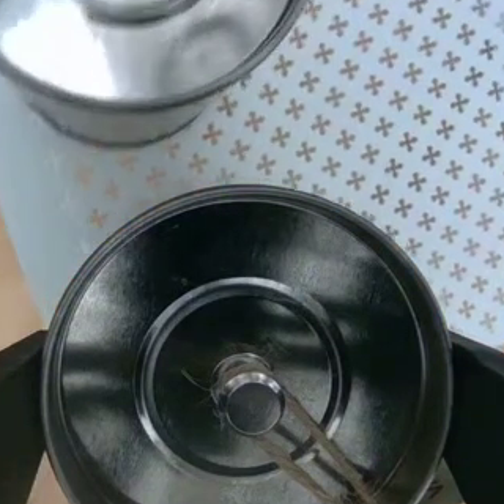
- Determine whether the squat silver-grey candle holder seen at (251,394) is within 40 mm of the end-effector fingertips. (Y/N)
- Y
